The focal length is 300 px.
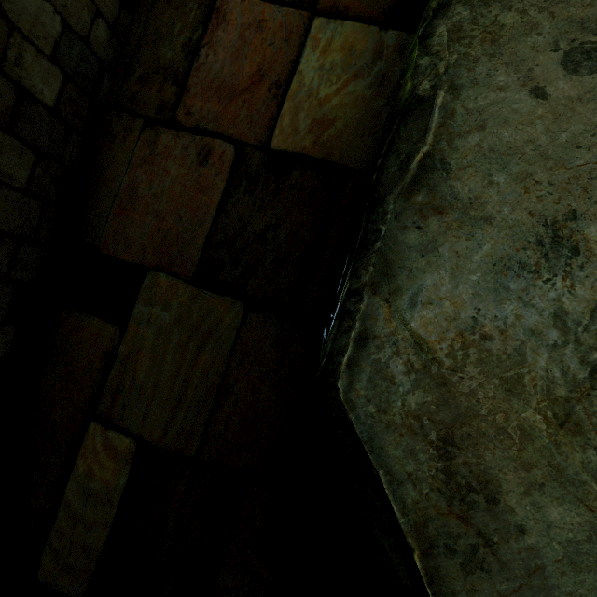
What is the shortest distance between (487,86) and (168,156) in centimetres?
214

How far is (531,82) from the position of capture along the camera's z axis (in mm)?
1450

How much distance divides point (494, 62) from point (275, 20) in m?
1.76

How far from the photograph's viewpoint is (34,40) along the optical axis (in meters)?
1.84

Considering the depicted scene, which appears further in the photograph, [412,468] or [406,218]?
[406,218]

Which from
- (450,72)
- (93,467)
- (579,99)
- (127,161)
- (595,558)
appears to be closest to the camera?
(595,558)

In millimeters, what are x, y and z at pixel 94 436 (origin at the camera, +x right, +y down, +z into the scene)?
(-1484, 1002, 2174)

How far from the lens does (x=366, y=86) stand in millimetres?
2240

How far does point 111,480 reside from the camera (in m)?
2.13

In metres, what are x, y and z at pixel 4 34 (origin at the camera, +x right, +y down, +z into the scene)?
(-1.67, -1.49, 1.69)

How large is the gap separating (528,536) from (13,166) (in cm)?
338

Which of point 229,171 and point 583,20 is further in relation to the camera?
point 229,171

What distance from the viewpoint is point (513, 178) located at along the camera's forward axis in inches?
55.0

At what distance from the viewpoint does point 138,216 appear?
7.57 feet

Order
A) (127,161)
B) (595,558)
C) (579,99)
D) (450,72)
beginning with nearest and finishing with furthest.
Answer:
(595,558) → (579,99) → (450,72) → (127,161)

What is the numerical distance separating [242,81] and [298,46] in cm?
51

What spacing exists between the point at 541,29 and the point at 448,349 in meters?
1.66

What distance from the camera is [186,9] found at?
8.02ft

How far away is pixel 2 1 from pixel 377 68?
231 cm

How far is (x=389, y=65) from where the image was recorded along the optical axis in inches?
88.1

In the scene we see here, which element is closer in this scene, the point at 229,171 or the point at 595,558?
the point at 595,558

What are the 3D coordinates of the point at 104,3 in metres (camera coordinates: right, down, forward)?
(-1.44, -2.20, 2.22)

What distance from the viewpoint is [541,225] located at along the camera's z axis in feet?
4.40
